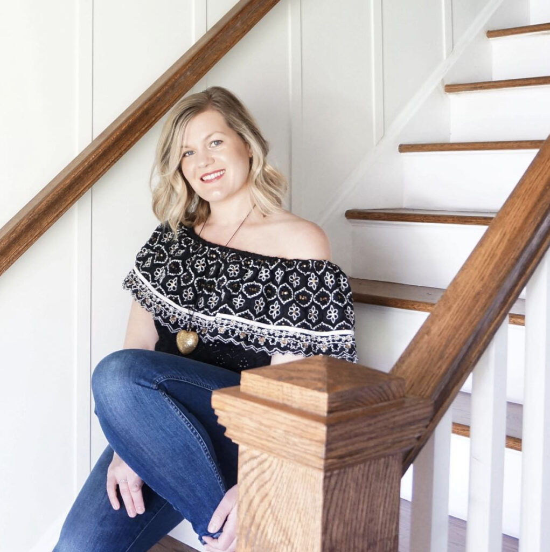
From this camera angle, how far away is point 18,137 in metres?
1.69

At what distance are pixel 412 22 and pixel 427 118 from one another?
0.35 metres

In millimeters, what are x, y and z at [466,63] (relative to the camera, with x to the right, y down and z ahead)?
(734, -814, 2852)

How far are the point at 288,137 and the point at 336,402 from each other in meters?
1.72

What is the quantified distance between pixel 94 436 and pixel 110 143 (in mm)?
738

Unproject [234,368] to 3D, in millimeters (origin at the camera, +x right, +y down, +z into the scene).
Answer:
(-90, 204, 1633)

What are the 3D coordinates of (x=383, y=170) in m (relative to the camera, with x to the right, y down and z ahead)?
(0.37, -0.36, 2.55)

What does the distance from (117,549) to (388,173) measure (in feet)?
5.08

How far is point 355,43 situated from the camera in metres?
2.46

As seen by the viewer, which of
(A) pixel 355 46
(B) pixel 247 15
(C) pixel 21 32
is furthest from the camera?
(A) pixel 355 46

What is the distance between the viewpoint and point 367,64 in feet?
8.23

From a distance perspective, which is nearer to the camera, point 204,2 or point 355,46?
point 204,2

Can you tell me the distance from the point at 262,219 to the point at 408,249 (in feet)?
2.07

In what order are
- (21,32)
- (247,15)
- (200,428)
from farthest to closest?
(247,15) > (21,32) > (200,428)

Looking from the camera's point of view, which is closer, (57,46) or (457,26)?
(57,46)

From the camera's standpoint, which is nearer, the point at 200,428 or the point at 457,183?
the point at 200,428

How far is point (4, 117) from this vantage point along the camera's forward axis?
5.45 ft

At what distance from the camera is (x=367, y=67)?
8.23ft

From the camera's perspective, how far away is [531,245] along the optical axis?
89cm

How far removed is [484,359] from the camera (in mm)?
845

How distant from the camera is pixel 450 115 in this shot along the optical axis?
2785mm

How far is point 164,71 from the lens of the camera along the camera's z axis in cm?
195

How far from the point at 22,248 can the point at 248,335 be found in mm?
537
